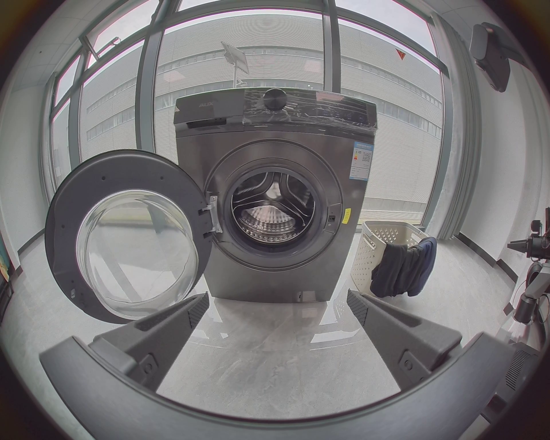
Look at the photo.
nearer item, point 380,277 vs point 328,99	Point 328,99
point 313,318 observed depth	594 millimetres
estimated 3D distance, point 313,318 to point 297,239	391 millimetres
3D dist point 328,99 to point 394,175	1325 millimetres
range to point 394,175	1160 millimetres
